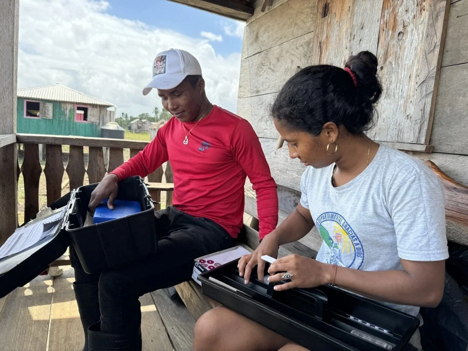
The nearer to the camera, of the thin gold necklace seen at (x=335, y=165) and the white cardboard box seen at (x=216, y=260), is the thin gold necklace.
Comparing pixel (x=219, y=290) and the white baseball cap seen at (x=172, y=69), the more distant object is the white baseball cap seen at (x=172, y=69).
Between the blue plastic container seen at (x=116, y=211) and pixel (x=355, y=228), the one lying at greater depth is the blue plastic container seen at (x=116, y=211).
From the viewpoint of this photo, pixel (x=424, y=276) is 1.0 m away.
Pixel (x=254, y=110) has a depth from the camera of 2.5 m.
